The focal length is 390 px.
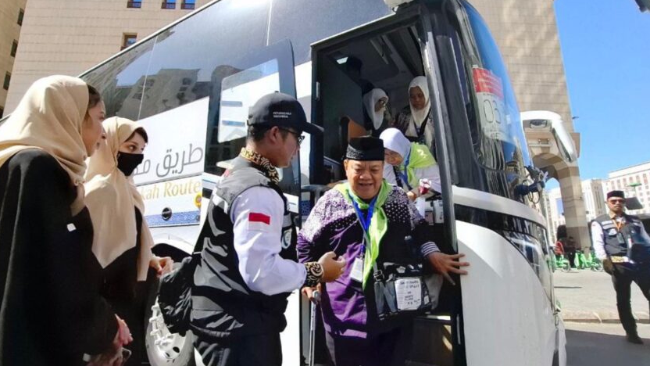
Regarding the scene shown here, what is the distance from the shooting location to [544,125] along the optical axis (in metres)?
3.22

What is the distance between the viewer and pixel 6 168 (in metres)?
1.12

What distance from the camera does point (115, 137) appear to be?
2.38m

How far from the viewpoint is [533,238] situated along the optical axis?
86.8 inches

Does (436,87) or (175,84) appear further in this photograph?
(175,84)

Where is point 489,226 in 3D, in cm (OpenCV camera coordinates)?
(84, 22, 197)

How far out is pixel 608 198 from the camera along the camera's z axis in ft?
18.3

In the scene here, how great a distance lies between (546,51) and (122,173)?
1449 inches

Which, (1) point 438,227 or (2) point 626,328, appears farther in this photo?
(2) point 626,328

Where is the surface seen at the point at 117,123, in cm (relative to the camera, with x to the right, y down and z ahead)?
(-127, -37, 238)

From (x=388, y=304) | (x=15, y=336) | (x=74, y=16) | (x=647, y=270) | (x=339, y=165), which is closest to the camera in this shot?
(x=15, y=336)

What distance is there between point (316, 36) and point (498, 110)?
1388mm

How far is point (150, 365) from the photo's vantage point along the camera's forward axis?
353 cm

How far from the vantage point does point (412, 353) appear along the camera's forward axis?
2577 millimetres

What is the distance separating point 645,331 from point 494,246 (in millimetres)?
6064

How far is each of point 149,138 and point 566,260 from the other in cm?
1975

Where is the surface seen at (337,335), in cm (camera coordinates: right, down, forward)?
(7, 81, 205)

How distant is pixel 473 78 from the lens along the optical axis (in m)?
2.23

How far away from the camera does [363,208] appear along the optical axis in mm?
2150

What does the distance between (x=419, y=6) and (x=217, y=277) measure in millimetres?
1873

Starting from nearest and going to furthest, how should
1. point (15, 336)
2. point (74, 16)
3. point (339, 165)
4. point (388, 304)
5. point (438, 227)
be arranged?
point (15, 336) < point (388, 304) < point (438, 227) < point (339, 165) < point (74, 16)

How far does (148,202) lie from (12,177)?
9.18ft

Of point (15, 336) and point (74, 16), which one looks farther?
point (74, 16)
